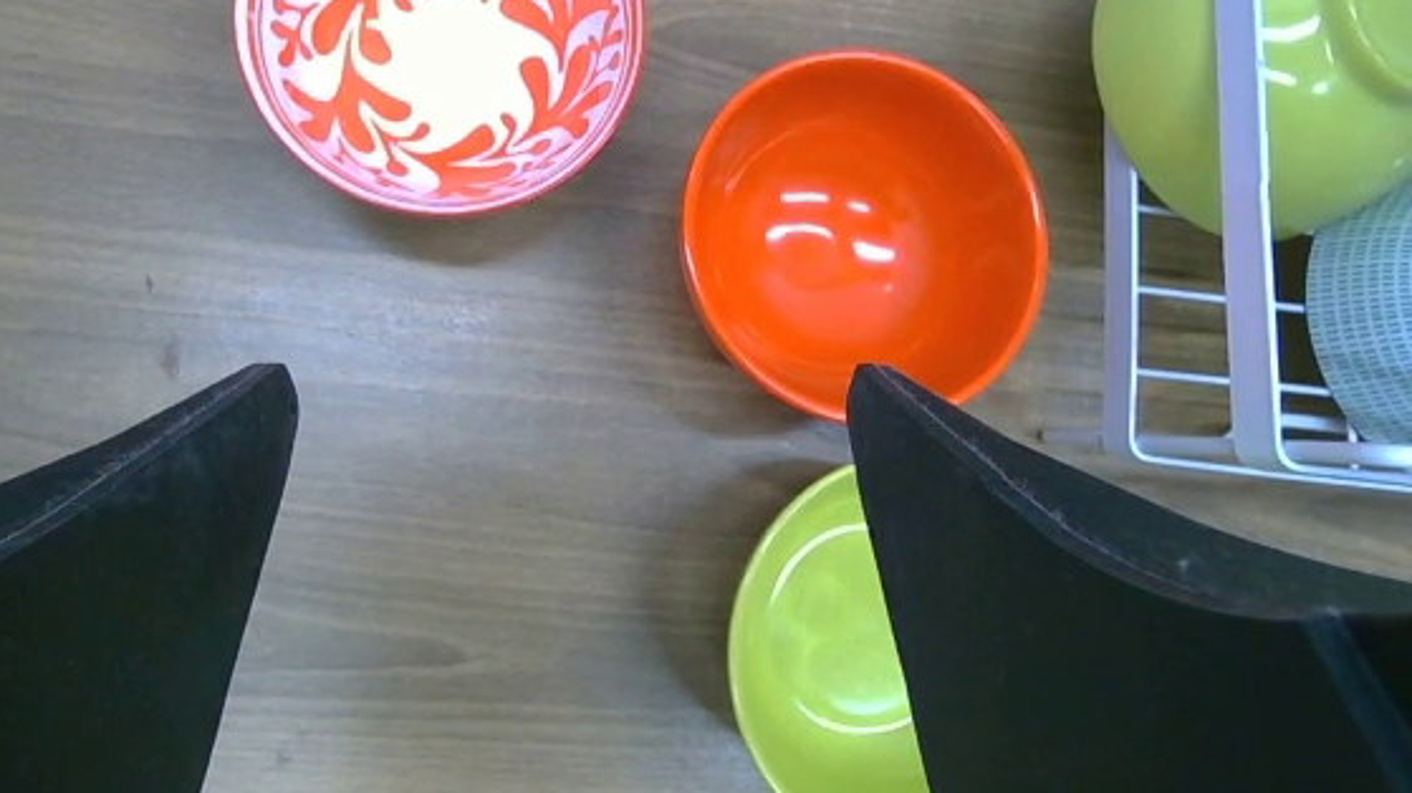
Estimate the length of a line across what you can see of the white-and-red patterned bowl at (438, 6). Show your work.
Actual size ≈ 11.3 cm
Opposite edges: (236, 23), (642, 23)
Apparent size = 642 - 236 = 406 px
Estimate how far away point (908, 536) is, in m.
0.122
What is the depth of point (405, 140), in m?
0.312
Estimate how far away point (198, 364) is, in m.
0.308
